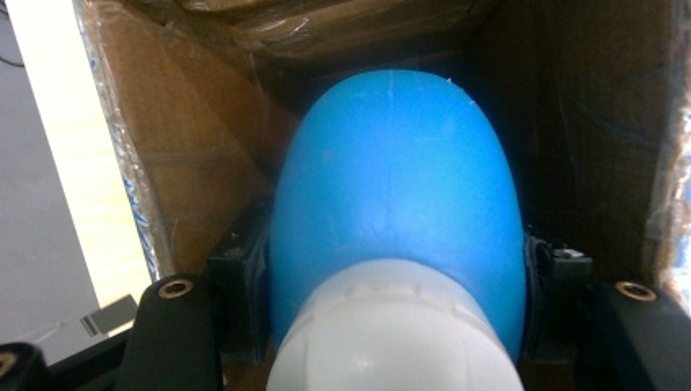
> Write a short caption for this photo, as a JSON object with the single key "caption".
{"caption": "A gripper holding a rounded object over an open cardboard box"}
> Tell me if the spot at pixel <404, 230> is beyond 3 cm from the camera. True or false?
true
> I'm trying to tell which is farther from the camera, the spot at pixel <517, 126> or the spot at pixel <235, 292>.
Between the spot at pixel <517, 126> and the spot at pixel <235, 292>, the one lying at greater depth is the spot at pixel <517, 126>.
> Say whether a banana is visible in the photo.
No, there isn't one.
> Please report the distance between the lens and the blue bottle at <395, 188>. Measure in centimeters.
The picture puts the blue bottle at <395, 188> at a depth of 7.4 cm.
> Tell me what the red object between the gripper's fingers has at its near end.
It's blue, not red, with a white cap-like end.
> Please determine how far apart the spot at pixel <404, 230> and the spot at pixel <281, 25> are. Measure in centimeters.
As the crow flies, the spot at pixel <404, 230> to the spot at pixel <281, 25> is 9.0 cm.
